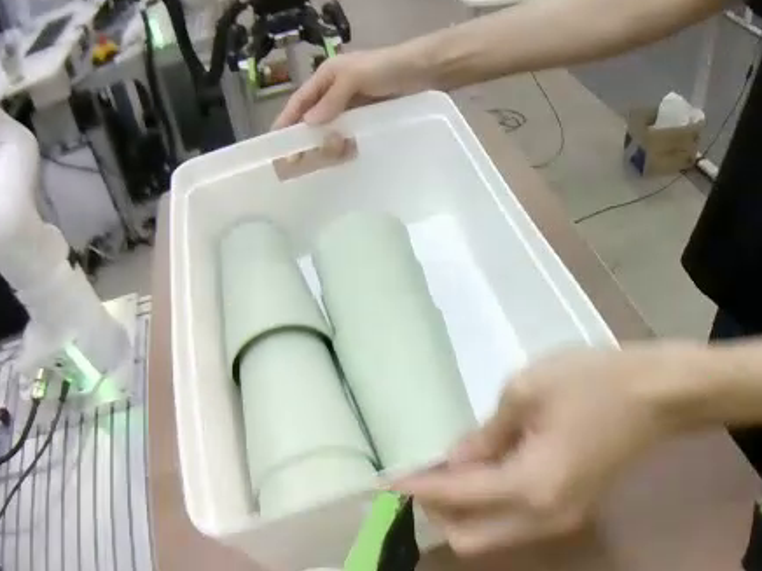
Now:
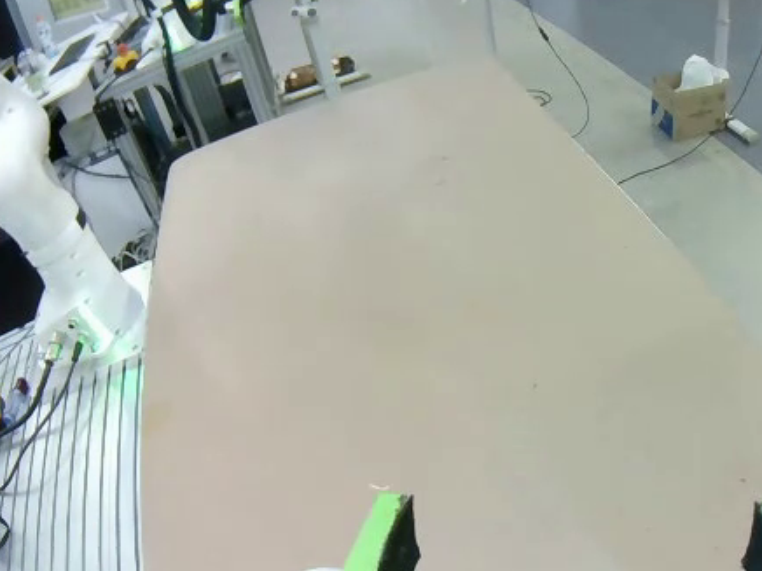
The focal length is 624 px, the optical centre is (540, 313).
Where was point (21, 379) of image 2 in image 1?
[3, 409]
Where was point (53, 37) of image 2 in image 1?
[30, 12]
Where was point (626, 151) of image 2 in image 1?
[597, 182]
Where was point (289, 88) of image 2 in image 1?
[262, 83]
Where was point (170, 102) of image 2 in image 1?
[145, 95]
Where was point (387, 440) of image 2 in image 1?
hidden
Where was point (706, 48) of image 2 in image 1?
[685, 85]
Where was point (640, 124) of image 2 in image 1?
[612, 157]
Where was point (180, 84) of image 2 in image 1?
[158, 81]
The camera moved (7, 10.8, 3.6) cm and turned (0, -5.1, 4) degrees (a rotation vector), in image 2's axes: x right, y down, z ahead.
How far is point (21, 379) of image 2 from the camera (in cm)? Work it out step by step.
Match in image 1: (3, 409)
Lens distortion: too large to triangulate
Estimated depth ~ 79.7 cm
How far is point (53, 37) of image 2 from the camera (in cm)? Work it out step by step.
Match in image 1: (30, 12)
Lens distortion: too large to triangulate
Estimated depth ~ 243.1 cm
